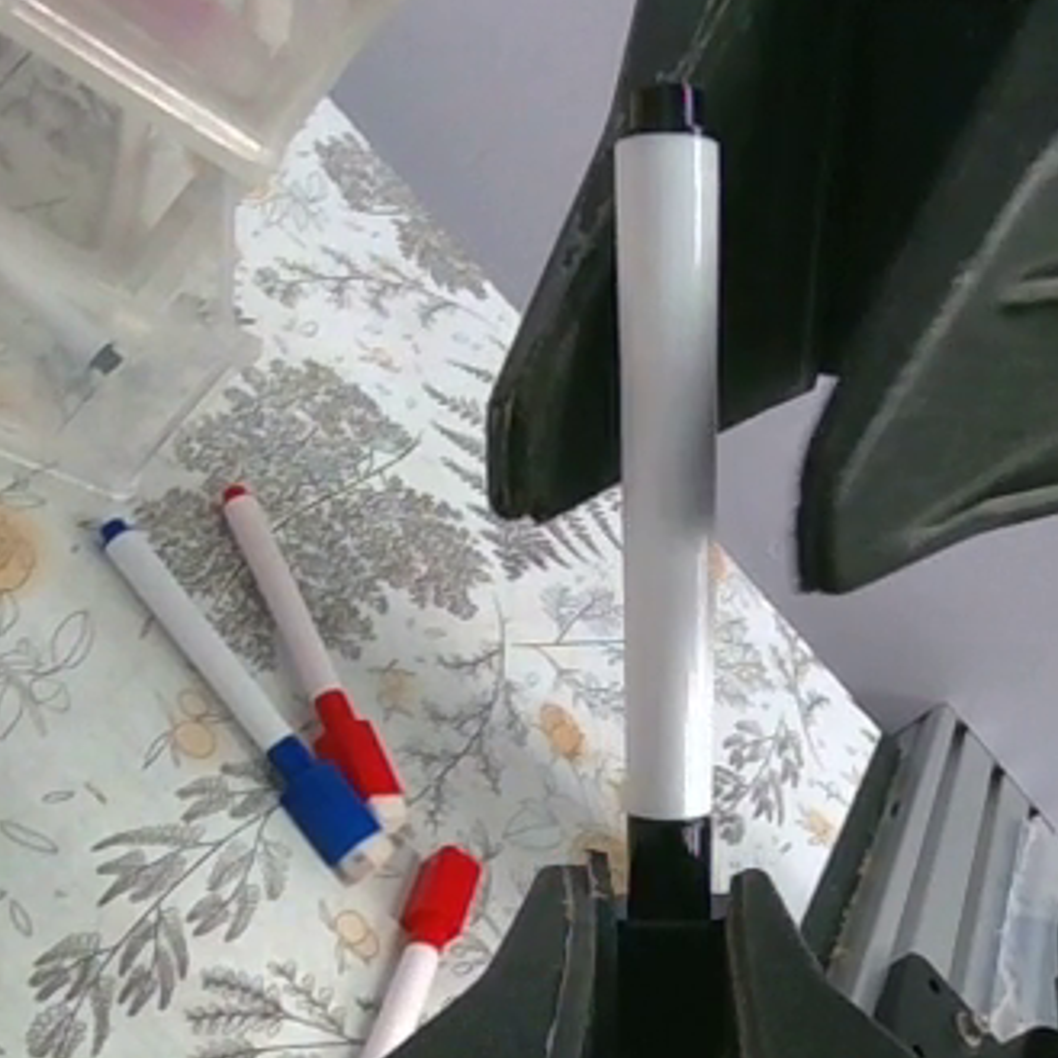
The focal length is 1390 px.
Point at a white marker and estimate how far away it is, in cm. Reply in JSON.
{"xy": [667, 155], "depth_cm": 13.2}
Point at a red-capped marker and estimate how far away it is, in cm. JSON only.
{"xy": [438, 895], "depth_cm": 35.5}
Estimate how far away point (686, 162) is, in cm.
13.2
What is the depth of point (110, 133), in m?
0.417
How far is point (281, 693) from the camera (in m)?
0.370
